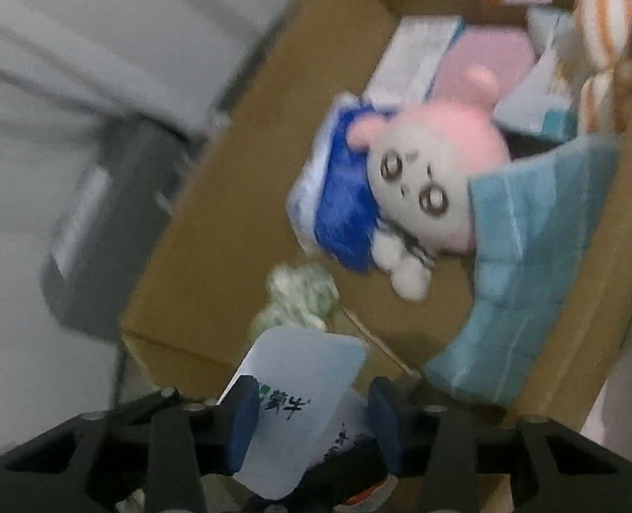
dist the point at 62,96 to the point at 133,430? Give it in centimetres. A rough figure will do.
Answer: 127 cm.
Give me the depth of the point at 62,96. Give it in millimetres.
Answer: 1062 mm.
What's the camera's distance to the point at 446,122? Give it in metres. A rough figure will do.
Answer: 0.26 m.
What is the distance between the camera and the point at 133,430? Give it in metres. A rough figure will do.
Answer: 0.08 m.
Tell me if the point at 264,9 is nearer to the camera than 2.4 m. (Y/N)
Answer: Y.
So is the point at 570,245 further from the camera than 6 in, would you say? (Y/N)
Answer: Y.
